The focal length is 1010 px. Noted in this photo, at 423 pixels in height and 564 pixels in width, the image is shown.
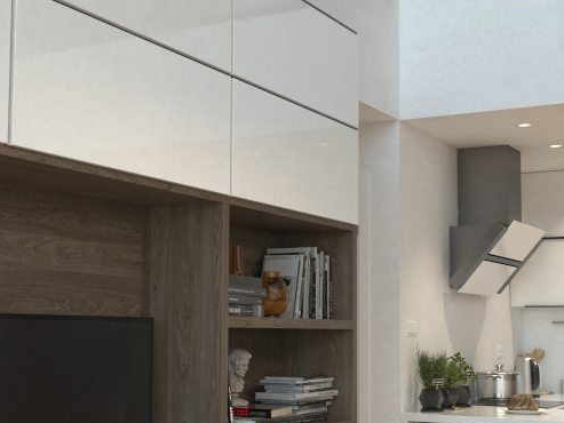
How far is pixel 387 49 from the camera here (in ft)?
17.6

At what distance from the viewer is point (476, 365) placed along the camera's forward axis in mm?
6460

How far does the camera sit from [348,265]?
408 centimetres

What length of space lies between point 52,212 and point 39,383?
540mm

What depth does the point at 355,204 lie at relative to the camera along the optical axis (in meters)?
4.06

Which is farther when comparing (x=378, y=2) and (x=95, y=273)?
(x=378, y=2)

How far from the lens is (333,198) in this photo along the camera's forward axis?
389 centimetres

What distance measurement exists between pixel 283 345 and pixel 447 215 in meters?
2.24

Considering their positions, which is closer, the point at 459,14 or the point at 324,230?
the point at 324,230

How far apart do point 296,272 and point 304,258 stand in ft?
0.25

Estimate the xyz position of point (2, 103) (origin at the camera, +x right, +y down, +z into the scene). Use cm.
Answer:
(-64, -25, 233)

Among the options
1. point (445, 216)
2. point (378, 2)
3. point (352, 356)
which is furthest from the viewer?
point (445, 216)

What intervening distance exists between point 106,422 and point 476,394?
3970 millimetres

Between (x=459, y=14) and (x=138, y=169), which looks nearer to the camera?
(x=138, y=169)

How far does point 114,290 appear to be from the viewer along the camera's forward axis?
3192 mm

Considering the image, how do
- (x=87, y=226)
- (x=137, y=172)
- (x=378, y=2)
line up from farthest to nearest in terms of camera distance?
1. (x=378, y=2)
2. (x=87, y=226)
3. (x=137, y=172)

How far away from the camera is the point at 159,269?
329 centimetres

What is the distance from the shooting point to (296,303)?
3.82 meters

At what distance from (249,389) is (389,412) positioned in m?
1.61

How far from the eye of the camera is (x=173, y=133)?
9.65ft

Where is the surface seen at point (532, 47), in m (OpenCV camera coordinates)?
(1.25, -0.82, 5.18)

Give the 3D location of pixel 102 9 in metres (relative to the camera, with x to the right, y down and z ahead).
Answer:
(-0.47, -0.53, 2.68)

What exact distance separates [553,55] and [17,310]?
3.29m
